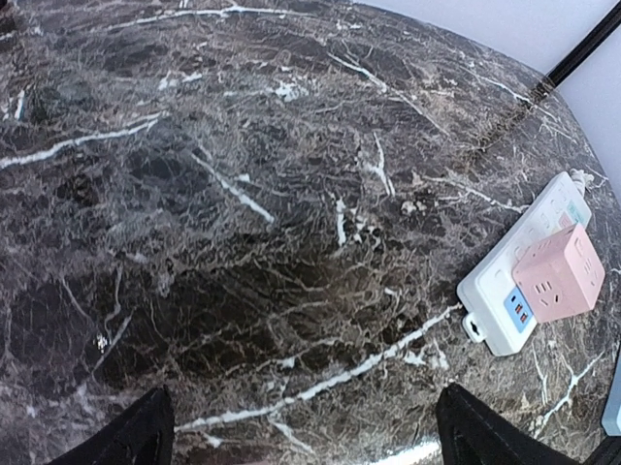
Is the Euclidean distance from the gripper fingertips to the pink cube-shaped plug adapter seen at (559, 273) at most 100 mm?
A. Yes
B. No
B
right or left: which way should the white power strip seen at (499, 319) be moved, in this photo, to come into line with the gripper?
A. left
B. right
A
